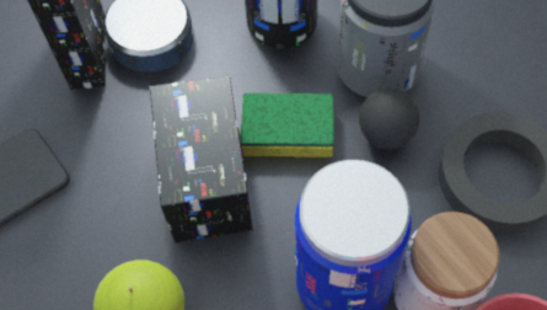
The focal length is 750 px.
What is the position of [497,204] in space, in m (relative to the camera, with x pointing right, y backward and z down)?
(0.198, -0.654, 0.044)

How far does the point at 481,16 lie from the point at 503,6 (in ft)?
0.095

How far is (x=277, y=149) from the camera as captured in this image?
2.291ft

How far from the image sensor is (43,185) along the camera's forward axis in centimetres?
69.7

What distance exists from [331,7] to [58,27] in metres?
0.281

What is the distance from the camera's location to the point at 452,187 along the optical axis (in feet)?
2.178

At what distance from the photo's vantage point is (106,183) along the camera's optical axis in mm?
705

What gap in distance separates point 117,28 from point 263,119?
174mm

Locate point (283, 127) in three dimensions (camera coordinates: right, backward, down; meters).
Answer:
(0.009, -0.697, -0.026)

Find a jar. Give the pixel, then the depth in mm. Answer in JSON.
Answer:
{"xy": [349, 241], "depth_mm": 505}

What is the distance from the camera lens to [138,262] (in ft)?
1.998

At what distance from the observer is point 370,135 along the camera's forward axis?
682 mm

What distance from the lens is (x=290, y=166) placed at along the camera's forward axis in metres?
0.707

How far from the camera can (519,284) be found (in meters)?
0.643
